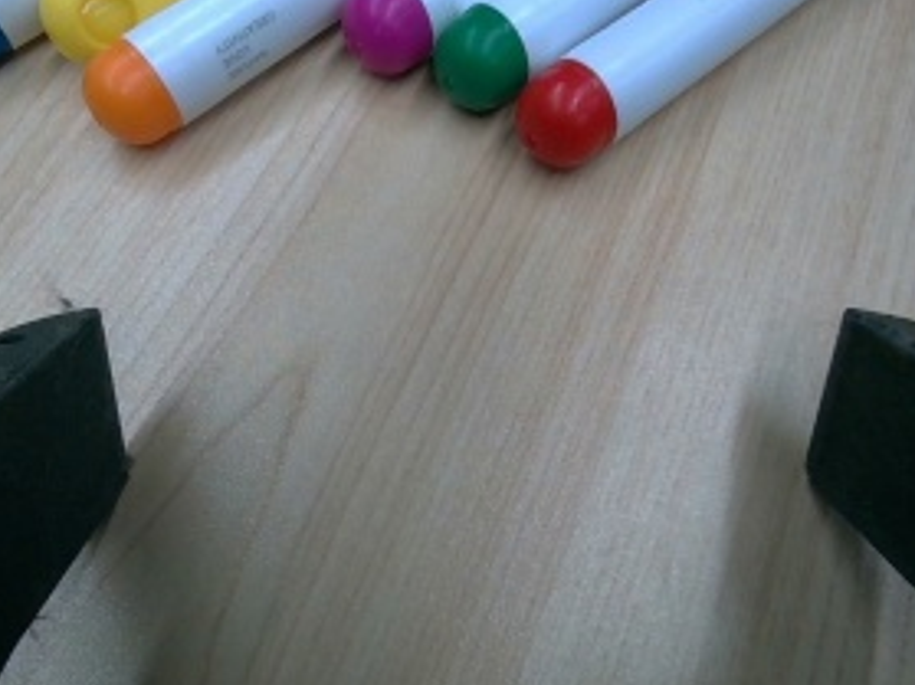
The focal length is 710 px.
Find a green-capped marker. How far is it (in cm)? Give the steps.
Location: (477, 57)
Edges: (448, 27), (515, 94)
Size in the image = sqrt((515 - 448)^2 + (94 - 27)^2) = 95 px
True size ≈ 1.4 cm
Depth = focal length * true size / size in the image = 710 * 1.4 / 95 = 10.5 cm
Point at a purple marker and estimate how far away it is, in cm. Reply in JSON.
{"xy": [411, 1], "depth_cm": 10.9}
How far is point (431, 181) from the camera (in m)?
0.112
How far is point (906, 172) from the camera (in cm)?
11.5
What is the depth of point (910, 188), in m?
0.113
